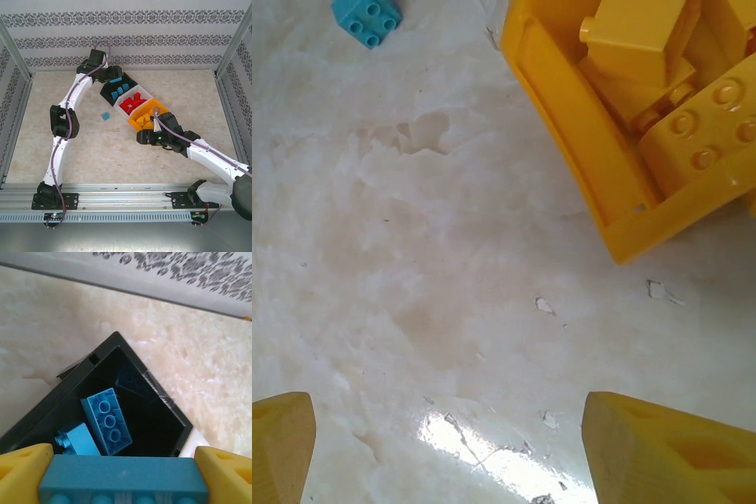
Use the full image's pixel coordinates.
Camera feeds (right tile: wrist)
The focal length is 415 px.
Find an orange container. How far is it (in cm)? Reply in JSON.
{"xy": [572, 138], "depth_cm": 16.9}
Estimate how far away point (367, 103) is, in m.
0.285
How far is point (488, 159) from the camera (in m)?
0.230
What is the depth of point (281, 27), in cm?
35.0
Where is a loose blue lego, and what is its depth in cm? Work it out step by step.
Position in the image: (368, 19)
Opposite edges: (338, 24), (398, 24)
Size in pixels = 398 - 338 = 60 px
Physical size ~ 3.9 cm
Depth = focal length * physical size / size in pixels = 415 * 3.9 / 60 = 27.0 cm
